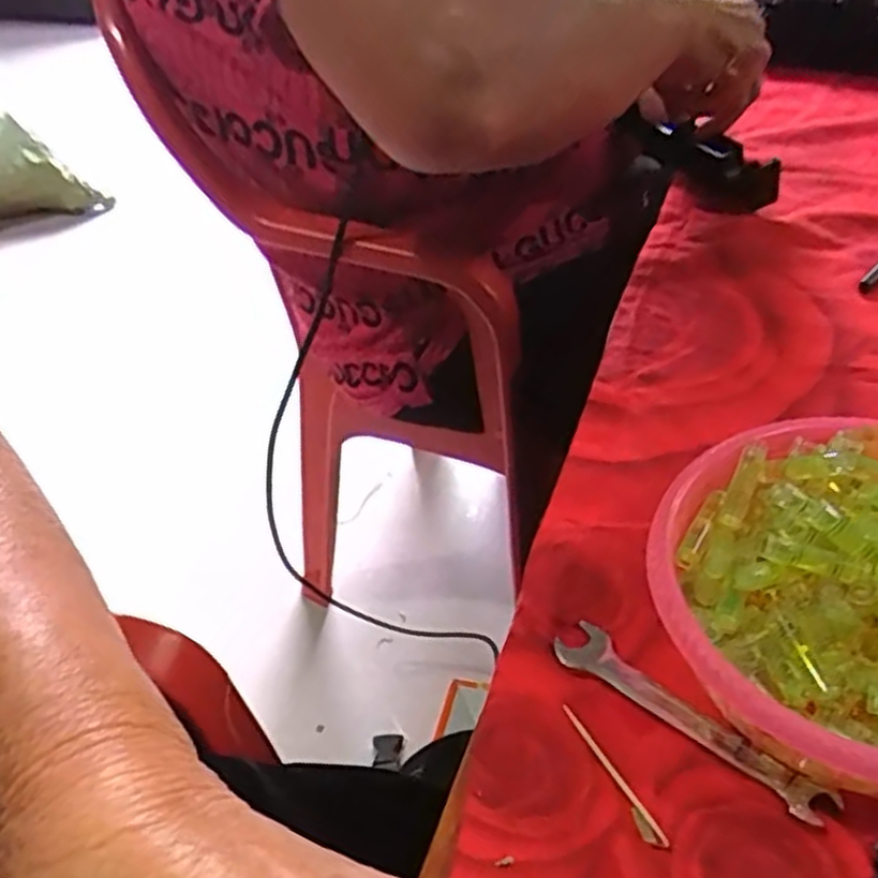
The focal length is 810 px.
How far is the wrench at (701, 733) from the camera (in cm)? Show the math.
Edges: (552, 642), (821, 822)
Physical size across the line of sight: about 12.2 cm
Apparent size = sqrt((821 - 552)^2 + (822 - 642)^2) = 324 px
Depth = focal length * physical size / apparent size = 810 * 12.2 / 324 = 30.5 cm
